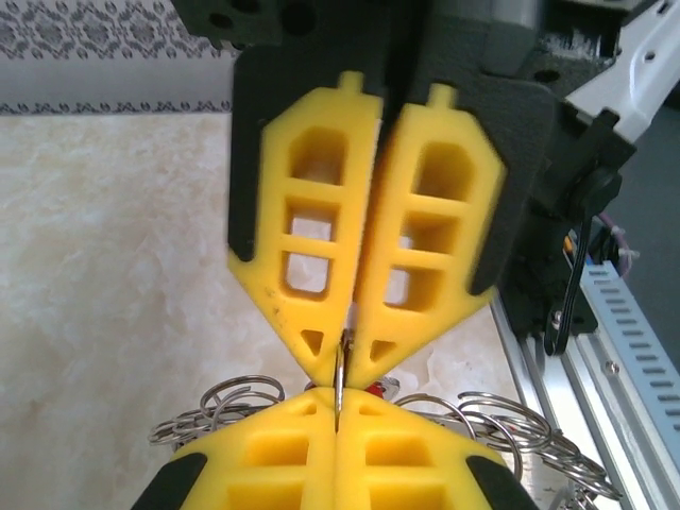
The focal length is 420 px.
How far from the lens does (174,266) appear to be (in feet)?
1.267

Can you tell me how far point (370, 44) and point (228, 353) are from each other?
29.7 cm

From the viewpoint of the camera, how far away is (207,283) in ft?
1.230

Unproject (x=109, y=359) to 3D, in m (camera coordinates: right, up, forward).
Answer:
(-0.176, -0.080, 0.327)

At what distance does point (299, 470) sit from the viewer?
0.060 metres

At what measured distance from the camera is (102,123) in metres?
0.530

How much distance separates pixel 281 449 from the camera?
0.072 meters

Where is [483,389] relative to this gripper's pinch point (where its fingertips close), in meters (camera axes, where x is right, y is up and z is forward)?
(0.114, -0.065, 0.222)

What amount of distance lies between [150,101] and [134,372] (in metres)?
0.448

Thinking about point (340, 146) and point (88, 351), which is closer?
point (340, 146)

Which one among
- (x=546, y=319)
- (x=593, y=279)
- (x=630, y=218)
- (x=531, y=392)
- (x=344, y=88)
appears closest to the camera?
(x=344, y=88)

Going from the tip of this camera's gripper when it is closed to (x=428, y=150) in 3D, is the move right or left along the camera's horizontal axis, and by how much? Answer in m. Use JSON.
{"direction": "right", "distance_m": 0.017}

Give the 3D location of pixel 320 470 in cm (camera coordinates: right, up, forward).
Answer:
(-0.2, -3.1, 6.0)

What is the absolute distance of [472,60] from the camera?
7.2 centimetres

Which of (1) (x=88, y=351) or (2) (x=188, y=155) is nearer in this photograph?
(1) (x=88, y=351)

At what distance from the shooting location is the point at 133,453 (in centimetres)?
28.3

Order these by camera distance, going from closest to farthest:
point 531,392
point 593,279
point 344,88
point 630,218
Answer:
point 344,88, point 531,392, point 593,279, point 630,218

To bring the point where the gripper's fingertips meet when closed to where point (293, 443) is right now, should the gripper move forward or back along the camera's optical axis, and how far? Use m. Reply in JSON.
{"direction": "back", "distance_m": 0.022}

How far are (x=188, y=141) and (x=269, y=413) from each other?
491 mm

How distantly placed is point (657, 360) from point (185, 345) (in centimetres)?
37.9

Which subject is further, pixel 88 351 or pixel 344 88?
pixel 88 351

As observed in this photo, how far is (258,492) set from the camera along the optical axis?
0.194 ft

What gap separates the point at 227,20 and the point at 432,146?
4.6 centimetres

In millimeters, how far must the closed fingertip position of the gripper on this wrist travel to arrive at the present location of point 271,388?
234

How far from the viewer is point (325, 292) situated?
3.42 inches

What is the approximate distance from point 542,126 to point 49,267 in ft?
1.414

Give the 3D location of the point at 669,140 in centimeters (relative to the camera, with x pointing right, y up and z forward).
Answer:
(42.5, 14.8, 52.1)
